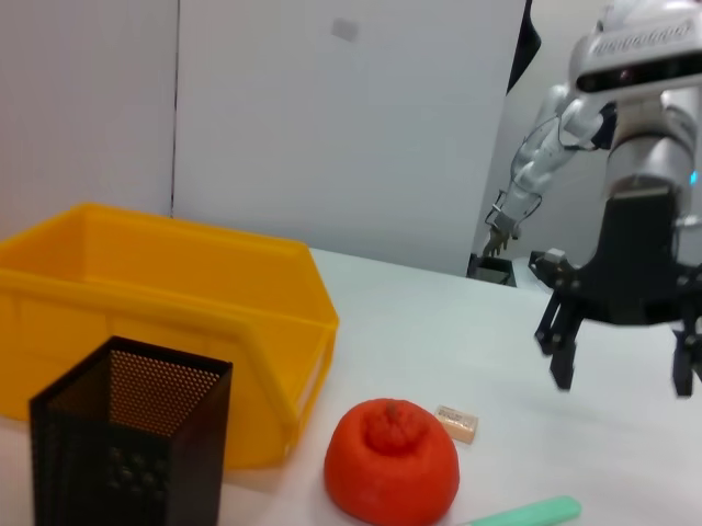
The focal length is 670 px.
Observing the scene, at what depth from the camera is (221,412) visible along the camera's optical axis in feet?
1.158

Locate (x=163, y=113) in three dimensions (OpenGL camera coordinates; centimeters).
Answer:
(-21.8, 18.5, -81.4)

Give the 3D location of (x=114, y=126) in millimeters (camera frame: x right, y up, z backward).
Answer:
(-234, 142, -687)

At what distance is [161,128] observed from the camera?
81.5cm

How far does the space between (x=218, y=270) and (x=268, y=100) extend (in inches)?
14.99

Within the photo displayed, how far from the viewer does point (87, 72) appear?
61.4cm

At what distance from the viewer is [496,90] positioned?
807 mm

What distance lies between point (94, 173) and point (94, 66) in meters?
0.103

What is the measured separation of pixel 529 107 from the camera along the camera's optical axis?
249.8 cm

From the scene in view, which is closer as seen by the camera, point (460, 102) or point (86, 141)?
point (86, 141)

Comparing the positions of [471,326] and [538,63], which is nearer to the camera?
[471,326]

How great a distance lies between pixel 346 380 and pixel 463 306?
0.721 ft

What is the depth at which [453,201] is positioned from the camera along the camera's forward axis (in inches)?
33.87

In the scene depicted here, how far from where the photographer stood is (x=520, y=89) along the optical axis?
2475mm

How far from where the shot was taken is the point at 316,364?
0.479 metres

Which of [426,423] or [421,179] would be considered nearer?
[426,423]

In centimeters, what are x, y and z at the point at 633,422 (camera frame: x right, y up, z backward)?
(24.1, -13.1, -56.1)

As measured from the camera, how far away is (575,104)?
183.3cm

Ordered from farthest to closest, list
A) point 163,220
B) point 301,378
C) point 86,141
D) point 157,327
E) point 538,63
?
point 538,63 > point 86,141 > point 163,220 > point 301,378 > point 157,327

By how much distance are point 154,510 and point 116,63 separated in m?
0.497

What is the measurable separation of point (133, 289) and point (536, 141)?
1641 millimetres

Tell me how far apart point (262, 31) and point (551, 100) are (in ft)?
4.907

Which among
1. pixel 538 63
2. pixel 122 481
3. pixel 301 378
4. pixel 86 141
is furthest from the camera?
pixel 538 63
